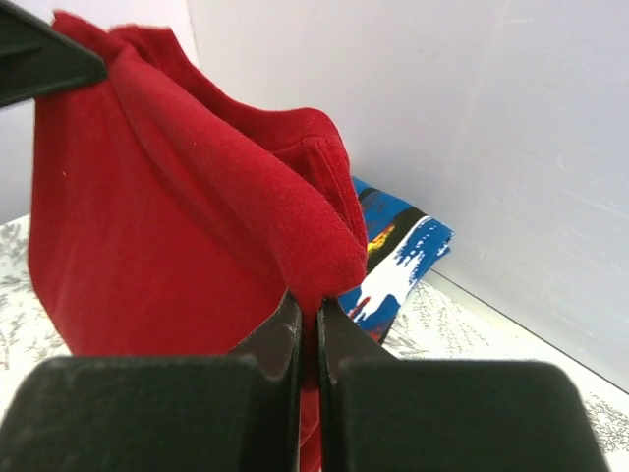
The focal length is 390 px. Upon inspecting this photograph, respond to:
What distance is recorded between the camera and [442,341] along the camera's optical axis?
0.311 metres

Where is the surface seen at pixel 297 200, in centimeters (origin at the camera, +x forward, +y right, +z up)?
(13.3, -0.6, 1.4)

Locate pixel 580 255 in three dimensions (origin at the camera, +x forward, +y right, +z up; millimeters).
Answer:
(280, 194, -11)

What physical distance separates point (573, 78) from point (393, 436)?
0.279 metres

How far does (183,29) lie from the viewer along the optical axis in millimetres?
483

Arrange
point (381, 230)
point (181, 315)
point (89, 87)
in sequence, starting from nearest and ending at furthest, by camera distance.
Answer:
point (181, 315)
point (89, 87)
point (381, 230)

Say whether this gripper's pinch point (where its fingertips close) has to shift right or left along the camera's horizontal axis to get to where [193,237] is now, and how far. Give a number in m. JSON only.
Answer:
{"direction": "left", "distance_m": 0.055}

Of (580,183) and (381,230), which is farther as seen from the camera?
(381,230)

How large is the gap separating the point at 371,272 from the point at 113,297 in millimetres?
179

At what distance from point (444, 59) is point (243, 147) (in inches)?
8.11

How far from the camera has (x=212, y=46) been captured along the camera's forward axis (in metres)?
0.478

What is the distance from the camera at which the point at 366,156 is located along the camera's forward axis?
0.384 meters

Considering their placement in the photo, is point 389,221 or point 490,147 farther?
point 389,221

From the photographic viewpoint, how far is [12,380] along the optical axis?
11.13 inches

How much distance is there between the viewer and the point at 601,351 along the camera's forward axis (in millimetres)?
300

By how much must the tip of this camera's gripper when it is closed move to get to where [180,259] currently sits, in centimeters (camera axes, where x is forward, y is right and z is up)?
(3.1, -6.1, 1.0)

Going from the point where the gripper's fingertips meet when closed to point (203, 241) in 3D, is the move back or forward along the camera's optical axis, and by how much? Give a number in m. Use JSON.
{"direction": "forward", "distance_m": 0.026}

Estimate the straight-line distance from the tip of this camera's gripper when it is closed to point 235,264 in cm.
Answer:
3.7

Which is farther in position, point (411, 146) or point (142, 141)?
point (411, 146)

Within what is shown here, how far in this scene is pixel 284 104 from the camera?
1.421 ft

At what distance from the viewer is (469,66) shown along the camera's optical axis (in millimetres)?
274

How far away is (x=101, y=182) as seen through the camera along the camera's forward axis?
0.219 m

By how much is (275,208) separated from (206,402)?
0.350 ft

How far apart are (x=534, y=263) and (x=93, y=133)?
32.8cm

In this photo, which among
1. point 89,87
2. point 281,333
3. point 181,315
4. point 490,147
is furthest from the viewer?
point 490,147

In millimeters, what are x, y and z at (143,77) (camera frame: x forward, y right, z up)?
(207, -92, 88)

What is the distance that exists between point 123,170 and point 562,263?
31.1 centimetres
